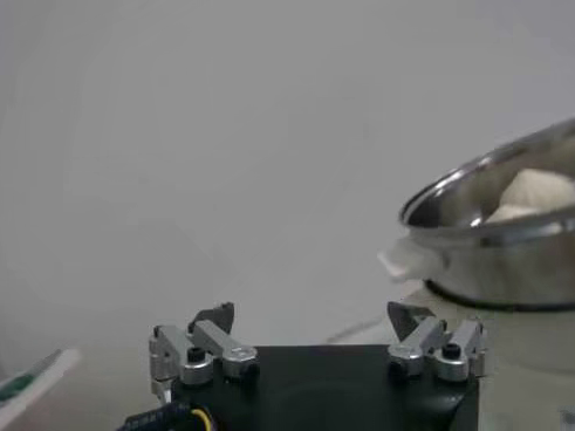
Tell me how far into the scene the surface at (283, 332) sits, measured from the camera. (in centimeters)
Looks like 69.6 centimeters.

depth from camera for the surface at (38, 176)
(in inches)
It's 26.1 inches away.

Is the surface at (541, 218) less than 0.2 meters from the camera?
No

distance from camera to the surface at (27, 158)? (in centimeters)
Looks like 66.0 centimeters.

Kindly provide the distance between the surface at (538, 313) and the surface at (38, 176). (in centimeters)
Somewhere around 73.8 centimeters.

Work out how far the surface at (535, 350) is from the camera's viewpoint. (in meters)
The camera is 0.288 meters from the surface at (535, 350).

